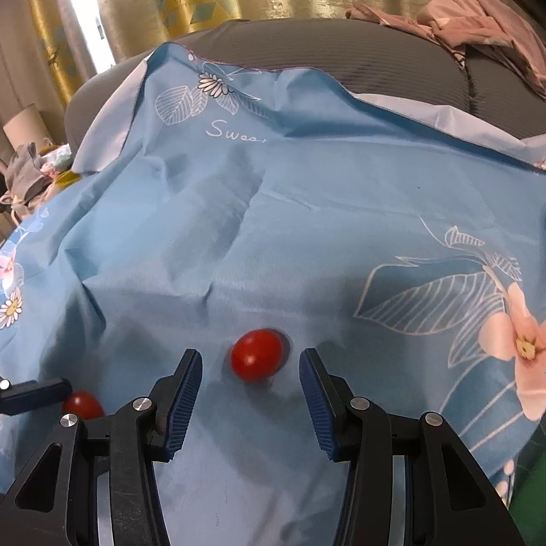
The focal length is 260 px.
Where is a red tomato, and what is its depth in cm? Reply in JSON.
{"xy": [257, 355], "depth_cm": 13.0}
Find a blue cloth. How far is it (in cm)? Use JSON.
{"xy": [254, 200], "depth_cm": 21.7}
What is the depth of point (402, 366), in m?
0.119
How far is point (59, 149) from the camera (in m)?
0.467
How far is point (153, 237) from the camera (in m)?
0.179
